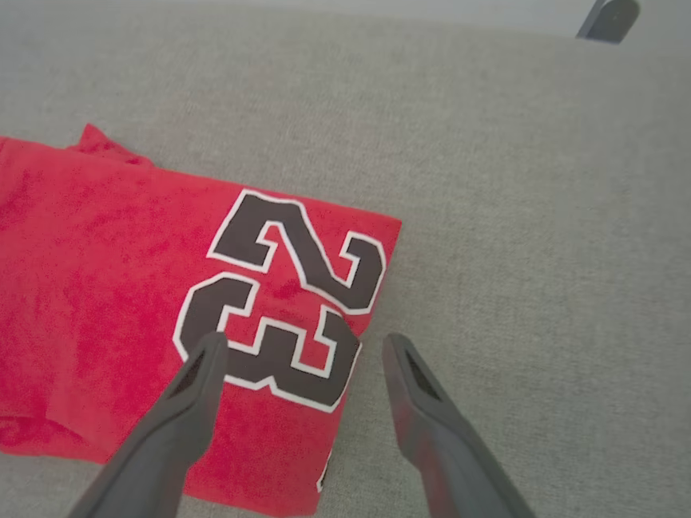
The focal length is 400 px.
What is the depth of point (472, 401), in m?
0.20
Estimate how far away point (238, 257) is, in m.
0.18
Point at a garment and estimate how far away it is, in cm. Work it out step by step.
Position in the image: (105, 256)
Edge pixels: (96, 460), (182, 173)
Size in pixels = sqrt((182 - 96)**2 + (460 - 173)**2) = 300 px
True size ~ 14.9 cm
Depth = focal length * true size / size in pixels = 400 * 14.9 / 300 = 19.9 cm
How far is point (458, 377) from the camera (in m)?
0.20
